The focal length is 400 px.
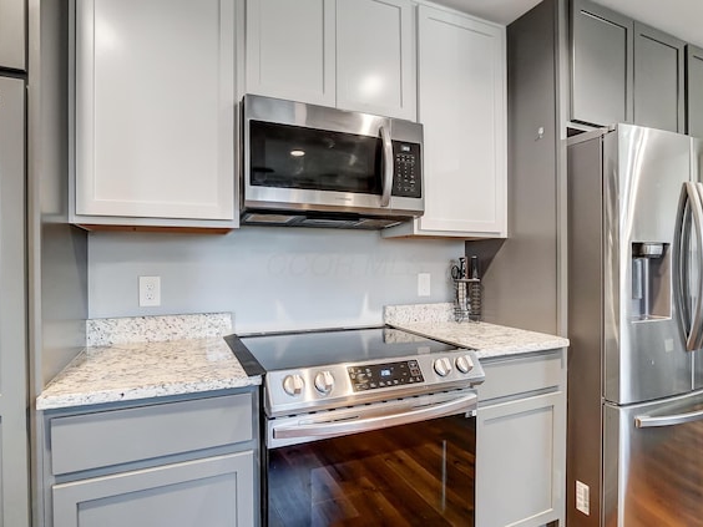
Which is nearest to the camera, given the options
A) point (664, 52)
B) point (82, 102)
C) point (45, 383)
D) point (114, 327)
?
point (45, 383)

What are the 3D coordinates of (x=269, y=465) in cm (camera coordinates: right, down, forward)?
(-23, 56, 111)

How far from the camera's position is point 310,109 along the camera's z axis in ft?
4.86

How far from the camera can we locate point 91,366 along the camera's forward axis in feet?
4.00

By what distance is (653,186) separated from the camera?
162cm

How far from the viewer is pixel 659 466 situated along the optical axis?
5.38ft

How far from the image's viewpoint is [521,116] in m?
1.93

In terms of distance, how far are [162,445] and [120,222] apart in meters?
0.72

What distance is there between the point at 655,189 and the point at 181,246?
6.41 ft

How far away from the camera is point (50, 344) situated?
105 cm

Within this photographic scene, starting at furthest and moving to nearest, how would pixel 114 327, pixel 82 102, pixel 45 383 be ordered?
pixel 114 327 → pixel 82 102 → pixel 45 383

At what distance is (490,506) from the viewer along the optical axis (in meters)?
1.55

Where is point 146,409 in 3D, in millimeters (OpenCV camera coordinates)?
(-535, 380, 1031)

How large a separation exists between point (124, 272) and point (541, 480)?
6.27ft

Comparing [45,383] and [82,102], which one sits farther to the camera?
[82,102]

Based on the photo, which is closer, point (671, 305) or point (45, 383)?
point (45, 383)

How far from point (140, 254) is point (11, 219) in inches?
26.3

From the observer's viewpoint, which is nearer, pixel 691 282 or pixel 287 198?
pixel 287 198

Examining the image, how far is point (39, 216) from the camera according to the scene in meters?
0.97

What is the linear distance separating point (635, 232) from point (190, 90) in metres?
1.75

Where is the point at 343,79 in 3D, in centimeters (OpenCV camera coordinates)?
(-3, -74, 160)

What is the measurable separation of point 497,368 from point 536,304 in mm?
451

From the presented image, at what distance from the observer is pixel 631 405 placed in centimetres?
157
